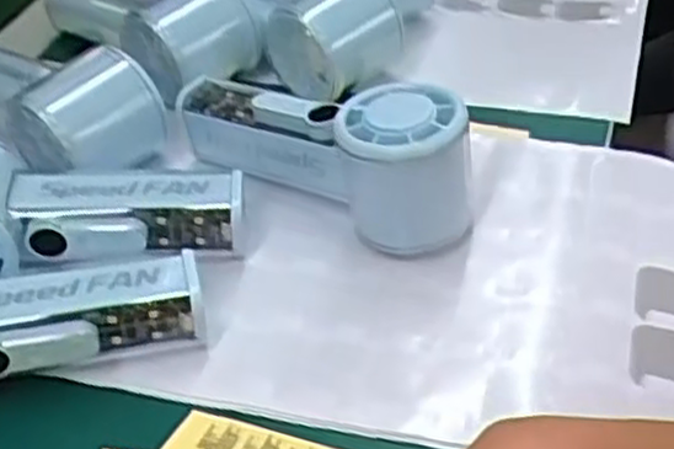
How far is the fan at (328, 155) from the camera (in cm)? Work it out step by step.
Edge pixels: (194, 153), (470, 161)
True size ≈ 13.0 cm
Apparent size = sqrt((470 - 194)^2 + (161 - 153)^2) = 276 px
Focal length ≈ 940 px
Distance = focal length * true size / apparent size = 940 * 13.0 / 276 = 44.3 cm
